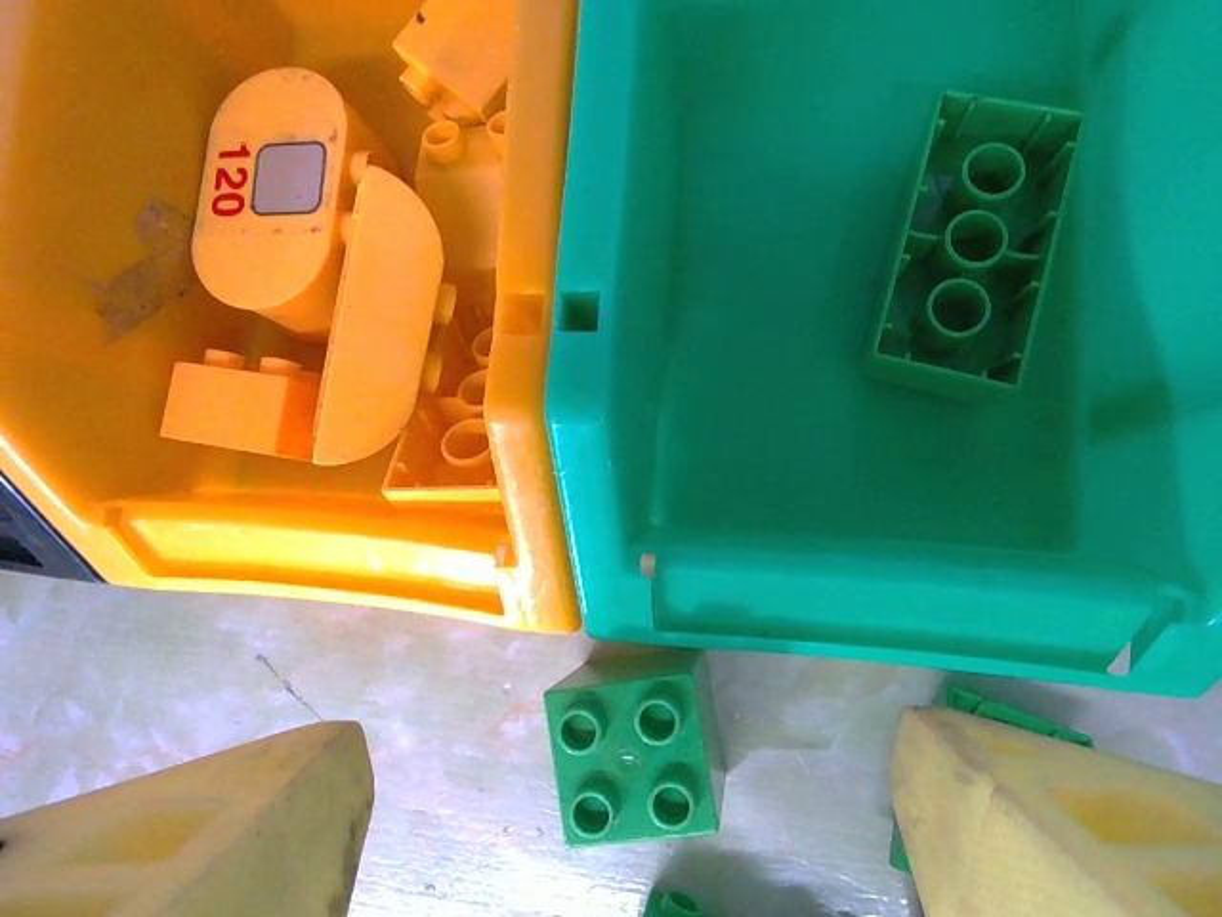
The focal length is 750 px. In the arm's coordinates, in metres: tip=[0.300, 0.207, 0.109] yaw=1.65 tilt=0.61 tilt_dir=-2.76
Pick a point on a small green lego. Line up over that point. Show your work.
Small green lego: at (632, 746)
Where the gripper would land: (688, 681)
Offset right in the image: about -0.011 m
Offset up in the image: about -0.012 m
Image right, in the arm's axes = (cos(yaw), sin(yaw)) = (cos(1.65), sin(1.65)) = (-0.079, 0.997)
Image up, in the arm's axes = (-sin(yaw), cos(yaw)) = (-0.997, -0.079)
Move = offset right * image right + offset up * image up = -0.011 * (-0.079, 0.997) + (-0.012) * (-0.997, -0.079) = (0.013, -0.010) m
Target = tip + move = (0.300, 0.207) + (0.013, -0.010) = (0.313, 0.197) m
Length of the move = sqrt(0.013^2 + (-0.010)^2) = 0.016 m
Lined up already (within 0.02 m)? 0.016 < 0.02, so yes
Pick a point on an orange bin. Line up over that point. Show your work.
Orange bin: at (344, 545)
Where the gripper would land: (688, 681)
Offset right in the image: about -0.072 m
Offset up in the image: about 0.029 m
Image right, in the arm's axes = (cos(yaw), sin(yaw)) = (cos(1.65), sin(1.65)) = (-0.079, 0.997)
Image up, in the arm's axes = (-sin(yaw), cos(yaw)) = (-0.997, -0.079)
Move = offset right * image right + offset up * image up = -0.072 * (-0.079, 0.997) + 0.029 * (-0.997, -0.079) = (-0.023, -0.074) m
Target = tip + move = (0.300, 0.207) + (-0.023, -0.074) = (0.277, 0.133) m
Length of the move = sqrt((-0.023)^2 + (-0.074)^2) = 0.077 m
Lined up already (within 0.02 m)? 0.077 >= 0.02, so no
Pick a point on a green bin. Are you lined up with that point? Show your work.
Green bin: at (764, 383)
Where the gripper would land: (688, 681)
Offset right in the image: about 0.018 m
Offset up in the image: about 0.069 m
Image right, in the arm's axes = (cos(yaw), sin(yaw)) = (cos(1.65), sin(1.65)) = (-0.079, 0.997)
Image up, in the arm's axes = (-sin(yaw), cos(yaw)) = (-0.997, -0.079)
Move = offset right * image right + offset up * image up = 0.018 * (-0.079, 0.997) + 0.069 * (-0.997, -0.079) = (-0.070, 0.012) m
Target = tip + move = (0.300, 0.207) + (-0.070, 0.012) = (0.230, 0.219) m
Length of the move = sqrt((-0.070)^2 + 0.012^2) = 0.071 m
Lined up (within 0.02 m)? 0.071 >= 0.02, so no
